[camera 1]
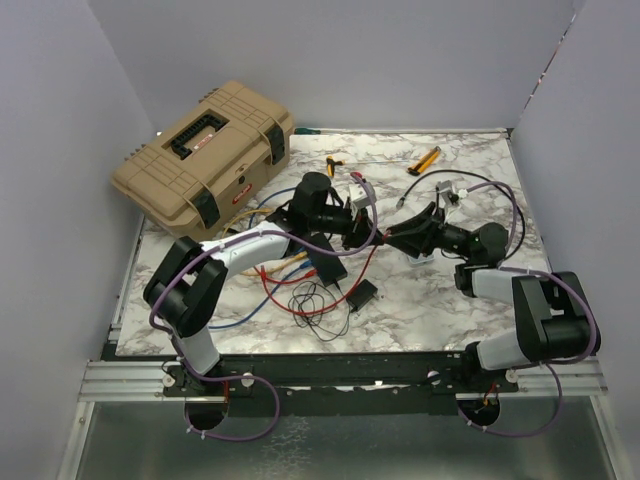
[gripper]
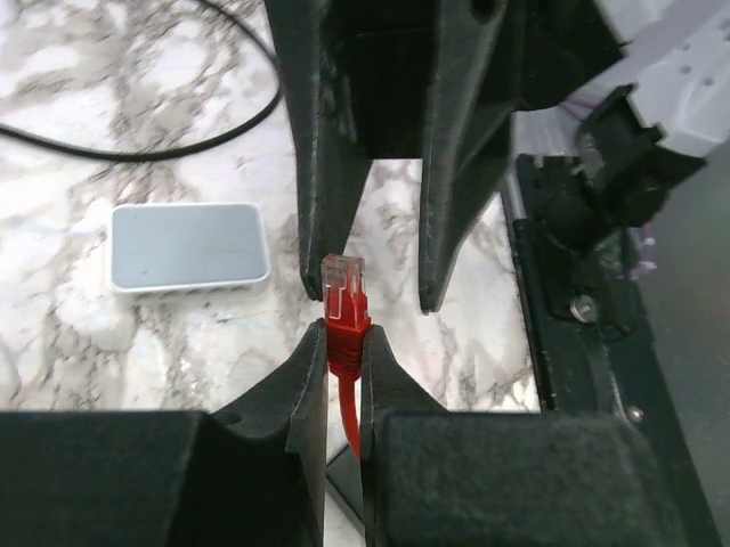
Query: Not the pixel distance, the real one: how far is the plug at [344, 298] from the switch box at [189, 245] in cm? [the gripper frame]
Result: 21.3
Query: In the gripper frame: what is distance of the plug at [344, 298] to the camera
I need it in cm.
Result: 13.4
